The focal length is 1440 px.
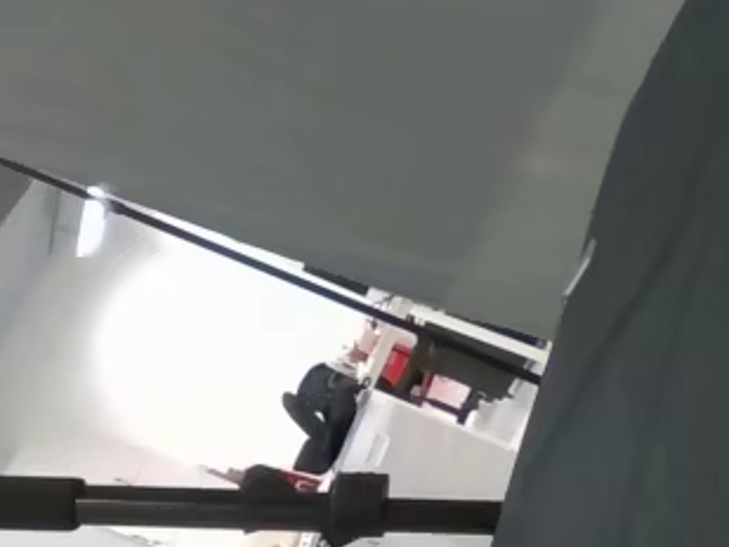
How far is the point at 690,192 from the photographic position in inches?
24.29

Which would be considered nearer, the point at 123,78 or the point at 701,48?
the point at 701,48

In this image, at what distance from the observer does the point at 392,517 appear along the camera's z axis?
815 mm

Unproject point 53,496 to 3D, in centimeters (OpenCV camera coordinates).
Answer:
(-17.5, 12.7, 84.2)

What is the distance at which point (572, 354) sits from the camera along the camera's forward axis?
2.487ft

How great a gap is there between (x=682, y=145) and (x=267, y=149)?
127.5 cm

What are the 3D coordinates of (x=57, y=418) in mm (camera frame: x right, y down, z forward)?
(-1590, 758, 7734)

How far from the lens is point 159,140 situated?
1951 mm

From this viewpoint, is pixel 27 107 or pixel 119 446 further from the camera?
pixel 119 446

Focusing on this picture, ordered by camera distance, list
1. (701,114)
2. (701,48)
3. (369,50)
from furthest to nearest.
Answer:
(369,50) > (701,48) > (701,114)

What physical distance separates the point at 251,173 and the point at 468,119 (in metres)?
0.34

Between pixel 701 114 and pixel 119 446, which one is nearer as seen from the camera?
pixel 701 114

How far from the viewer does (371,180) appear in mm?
1924

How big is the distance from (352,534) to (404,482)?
206.2 cm

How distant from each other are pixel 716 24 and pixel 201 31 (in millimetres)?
1098

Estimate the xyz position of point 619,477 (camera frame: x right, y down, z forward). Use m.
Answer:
(0.092, 0.075, 0.519)

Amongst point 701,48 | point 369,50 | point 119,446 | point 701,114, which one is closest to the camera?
point 701,114

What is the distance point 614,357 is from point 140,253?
7676 mm

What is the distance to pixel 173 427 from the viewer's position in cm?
771.4

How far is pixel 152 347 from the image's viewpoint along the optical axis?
7922 mm

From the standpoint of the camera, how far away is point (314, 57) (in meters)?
1.74

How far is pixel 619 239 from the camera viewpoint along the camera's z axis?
0.76 m

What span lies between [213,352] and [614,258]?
7.23m
